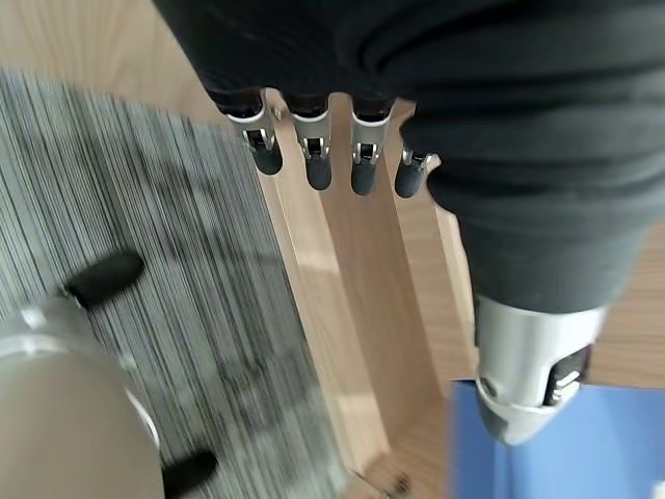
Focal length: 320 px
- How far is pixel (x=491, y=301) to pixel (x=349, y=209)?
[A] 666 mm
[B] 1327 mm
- [A]
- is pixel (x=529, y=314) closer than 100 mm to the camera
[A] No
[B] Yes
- [B]
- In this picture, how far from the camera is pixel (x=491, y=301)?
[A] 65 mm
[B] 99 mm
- [A]
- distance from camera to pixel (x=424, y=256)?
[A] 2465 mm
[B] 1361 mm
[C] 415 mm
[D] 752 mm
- [D]
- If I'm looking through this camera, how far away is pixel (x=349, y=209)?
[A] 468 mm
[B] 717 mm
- [B]
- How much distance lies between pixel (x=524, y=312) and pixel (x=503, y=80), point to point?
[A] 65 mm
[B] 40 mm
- [B]
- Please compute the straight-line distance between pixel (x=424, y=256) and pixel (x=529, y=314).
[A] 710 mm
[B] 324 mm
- [A]
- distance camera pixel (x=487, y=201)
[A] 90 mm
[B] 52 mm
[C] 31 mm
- [B]
